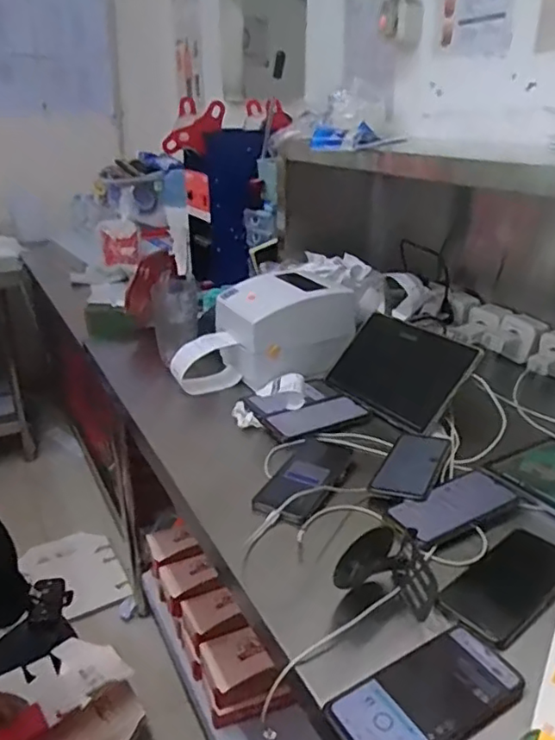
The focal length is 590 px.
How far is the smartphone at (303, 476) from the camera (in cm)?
81.5
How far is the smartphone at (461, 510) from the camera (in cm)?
75.3
